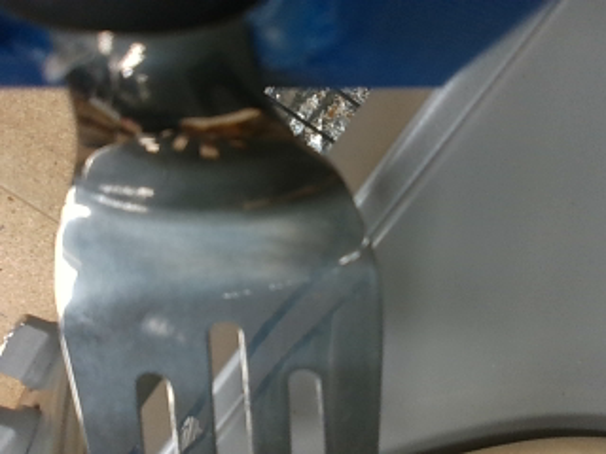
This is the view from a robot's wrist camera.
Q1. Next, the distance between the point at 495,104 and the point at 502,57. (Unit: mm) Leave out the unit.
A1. 10

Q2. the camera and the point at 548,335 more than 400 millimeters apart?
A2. No

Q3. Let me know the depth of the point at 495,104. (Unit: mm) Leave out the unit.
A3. 129

